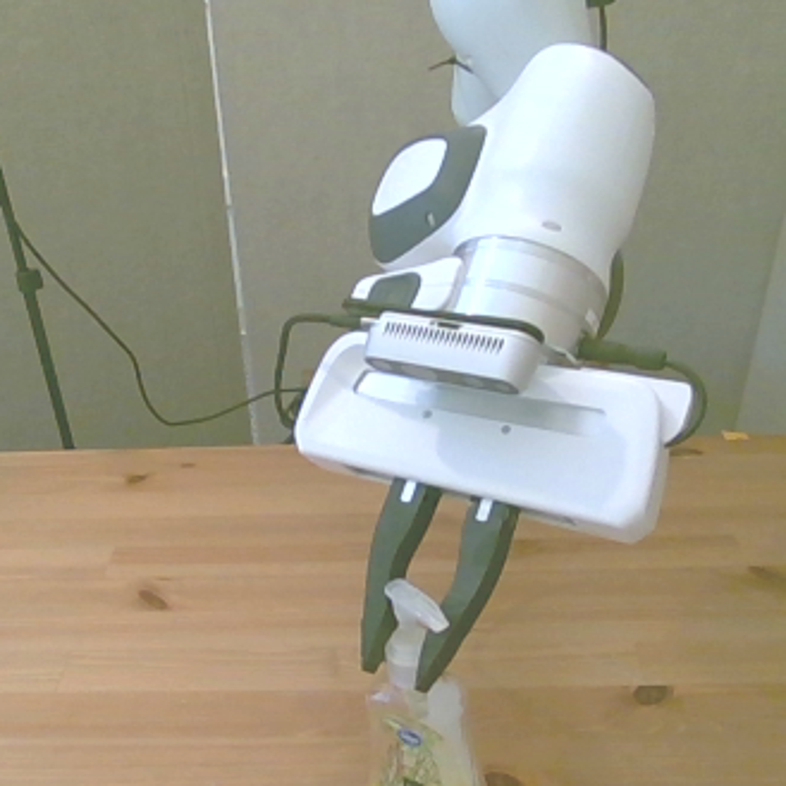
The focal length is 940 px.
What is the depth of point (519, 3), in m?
0.63
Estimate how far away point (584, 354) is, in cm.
47.6
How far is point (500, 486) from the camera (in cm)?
46.2
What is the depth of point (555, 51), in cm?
50.5
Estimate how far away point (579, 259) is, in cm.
46.8
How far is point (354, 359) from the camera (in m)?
0.52
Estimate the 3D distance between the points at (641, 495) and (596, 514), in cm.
2.2
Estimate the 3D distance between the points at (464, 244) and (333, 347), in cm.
9.1
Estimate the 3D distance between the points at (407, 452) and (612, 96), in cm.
20.9
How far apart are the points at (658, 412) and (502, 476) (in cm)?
7.8
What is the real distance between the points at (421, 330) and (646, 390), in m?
0.12
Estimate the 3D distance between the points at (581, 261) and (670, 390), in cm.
7.9
